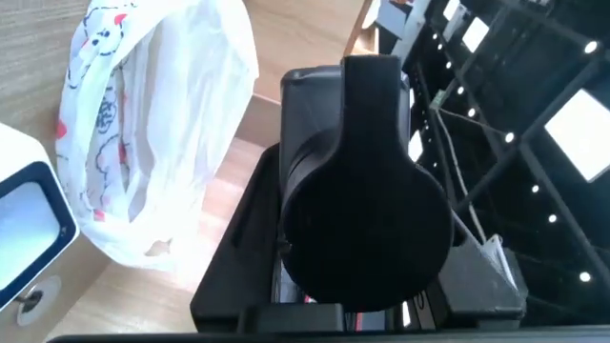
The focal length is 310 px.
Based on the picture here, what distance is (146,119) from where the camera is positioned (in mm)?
429

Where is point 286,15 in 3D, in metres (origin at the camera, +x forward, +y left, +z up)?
(0.688, 0.042, 0.342)

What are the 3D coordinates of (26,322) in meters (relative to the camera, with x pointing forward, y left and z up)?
(0.372, 0.337, -0.184)

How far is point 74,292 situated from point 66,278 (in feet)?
0.138

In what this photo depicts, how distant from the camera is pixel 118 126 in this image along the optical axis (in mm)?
385

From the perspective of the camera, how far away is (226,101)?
406 mm

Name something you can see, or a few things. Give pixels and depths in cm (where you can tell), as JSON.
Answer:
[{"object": "dark pack", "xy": [357, 199]}, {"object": "bag", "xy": [163, 124], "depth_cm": 43.7}]

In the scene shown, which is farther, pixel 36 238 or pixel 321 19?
pixel 321 19

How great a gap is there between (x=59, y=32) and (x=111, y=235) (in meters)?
0.227

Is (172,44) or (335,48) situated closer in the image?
(172,44)

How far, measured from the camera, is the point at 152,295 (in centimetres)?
49.4

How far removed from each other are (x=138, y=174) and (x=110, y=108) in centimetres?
13.5

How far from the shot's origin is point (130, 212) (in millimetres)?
465

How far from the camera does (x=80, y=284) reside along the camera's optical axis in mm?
449

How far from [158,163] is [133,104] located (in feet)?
0.329

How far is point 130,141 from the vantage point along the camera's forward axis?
42.5 cm

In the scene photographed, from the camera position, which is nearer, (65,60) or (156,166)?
(65,60)

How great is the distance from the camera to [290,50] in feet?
2.393
